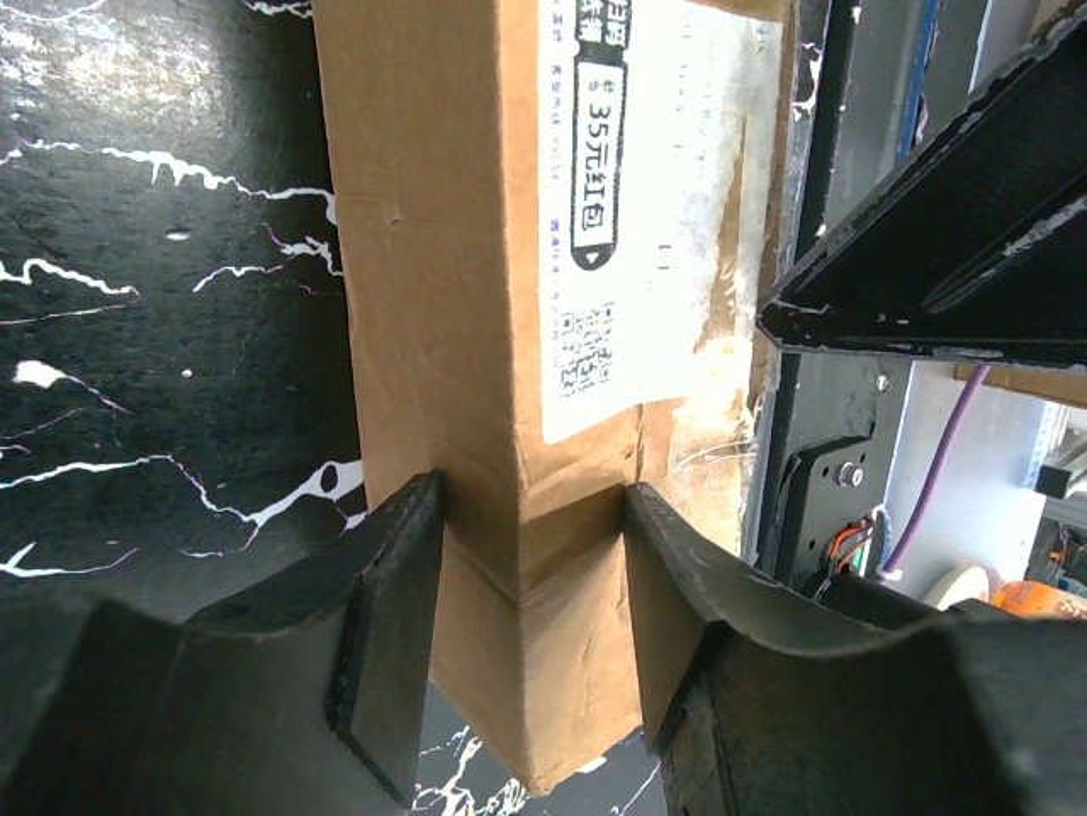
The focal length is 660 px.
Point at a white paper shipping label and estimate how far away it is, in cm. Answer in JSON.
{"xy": [642, 84], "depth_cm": 11.2}
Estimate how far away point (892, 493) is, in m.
0.415
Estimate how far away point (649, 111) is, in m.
0.115
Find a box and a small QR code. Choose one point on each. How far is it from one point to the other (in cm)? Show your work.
Box: at (552, 169), depth ≈ 10.5 cm
Small QR code: at (583, 330), depth ≈ 11.9 cm
Offset across the image ≈ 2.4 cm
Depth offset = 11.9 − 10.5 = 1.4 cm
Straight-line distance = √(offset across the image² + depth offset²) = √(2.4² + 1.4²) = 2.8 cm
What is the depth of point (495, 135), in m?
0.097
